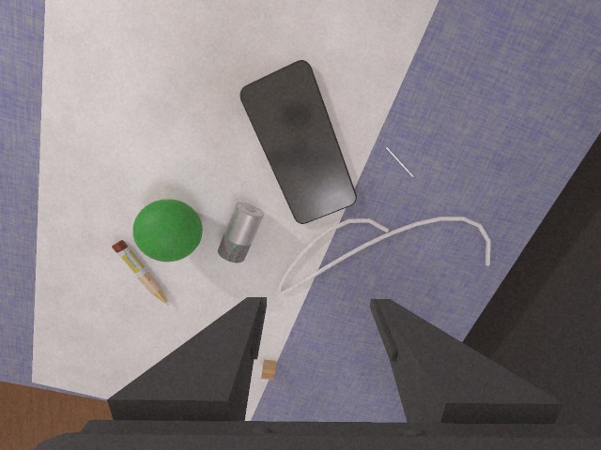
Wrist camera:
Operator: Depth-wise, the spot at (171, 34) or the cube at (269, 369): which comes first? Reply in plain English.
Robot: In the comparison between the spot at (171, 34) and the cube at (269, 369), the closer to the camera is the spot at (171, 34).
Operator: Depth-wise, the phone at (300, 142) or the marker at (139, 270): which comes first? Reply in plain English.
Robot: In the comparison between the phone at (300, 142) and the marker at (139, 270), the closer to the camera is the phone.
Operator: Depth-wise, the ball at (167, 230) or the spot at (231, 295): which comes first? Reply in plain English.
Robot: In the comparison between the ball at (167, 230) and the spot at (231, 295), the closer to the camera is the ball at (167, 230).
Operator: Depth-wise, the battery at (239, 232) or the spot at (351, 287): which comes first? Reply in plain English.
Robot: In the comparison between the battery at (239, 232) and the spot at (351, 287), the closer to the camera is the battery at (239, 232).
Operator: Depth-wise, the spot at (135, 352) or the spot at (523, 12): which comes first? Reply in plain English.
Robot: In the comparison between the spot at (135, 352) and the spot at (523, 12), the closer to the camera is the spot at (523, 12).
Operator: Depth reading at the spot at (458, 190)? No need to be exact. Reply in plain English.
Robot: The spot at (458, 190) has a depth from the camera of 318 mm.
